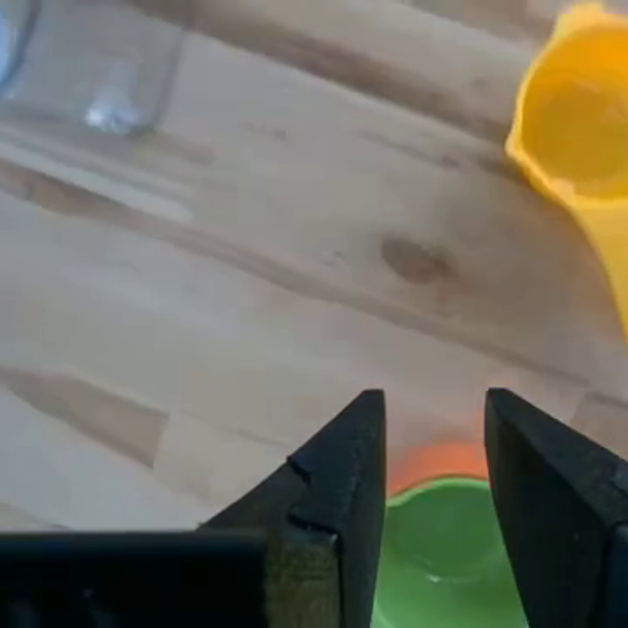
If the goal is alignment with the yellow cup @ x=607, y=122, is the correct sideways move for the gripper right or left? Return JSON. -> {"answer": "right"}
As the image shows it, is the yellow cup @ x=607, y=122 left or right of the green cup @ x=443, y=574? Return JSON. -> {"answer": "right"}
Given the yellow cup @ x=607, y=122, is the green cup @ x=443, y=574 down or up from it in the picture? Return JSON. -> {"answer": "down"}
